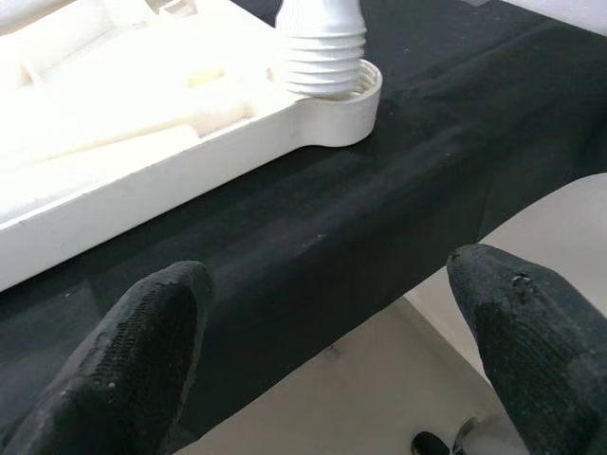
Seen from the camera, which is farther off, the spot at pixel (559, 376) or the spot at pixel (302, 235)? Answer in a sentence.
Of the spot at pixel (559, 376) and the spot at pixel (302, 235), the more remote from the camera is the spot at pixel (302, 235).
Judging from the image, how far is the spot at pixel (492, 176) from the spot at pixel (559, 376)? Answer in a sentence.
The spot at pixel (492, 176) and the spot at pixel (559, 376) sit about 23.8cm from each other.
Looking at this photo, is the spot at pixel (415, 173) or the spot at pixel (33, 375) farther from where the picture was taken? Answer in a sentence.
Between the spot at pixel (415, 173) and the spot at pixel (33, 375), the object deeper in the scene is the spot at pixel (415, 173).
